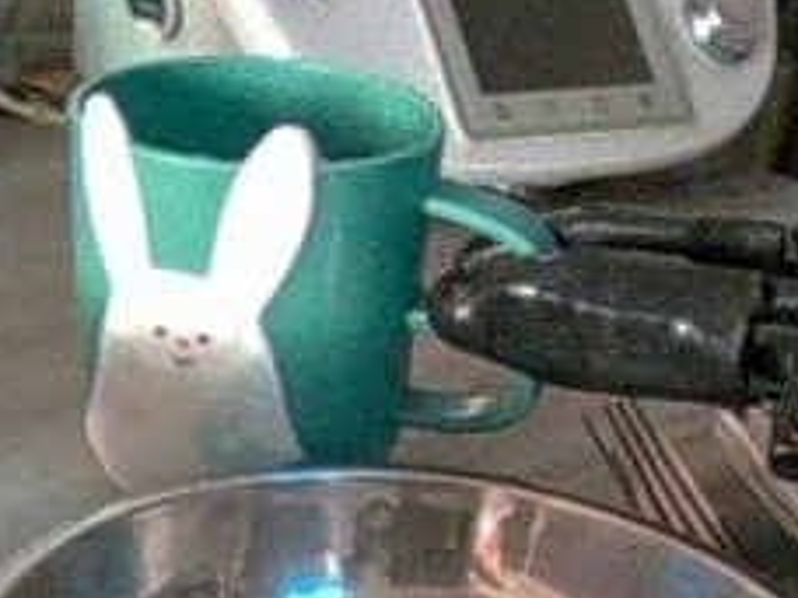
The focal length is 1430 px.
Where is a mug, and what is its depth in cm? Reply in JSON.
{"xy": [253, 190], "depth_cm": 27.4}
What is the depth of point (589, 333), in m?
0.28
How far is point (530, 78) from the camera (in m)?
0.55
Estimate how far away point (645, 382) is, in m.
0.28
